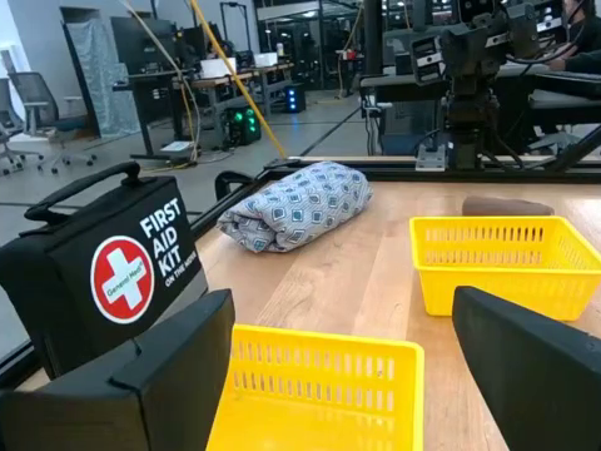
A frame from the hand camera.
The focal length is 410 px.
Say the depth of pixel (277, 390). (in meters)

0.298 meters

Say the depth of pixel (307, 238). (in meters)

0.509 meters

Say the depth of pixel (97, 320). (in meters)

0.281 meters

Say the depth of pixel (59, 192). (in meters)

0.301 meters

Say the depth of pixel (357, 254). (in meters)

0.493 meters

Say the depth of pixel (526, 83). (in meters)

1.023 meters

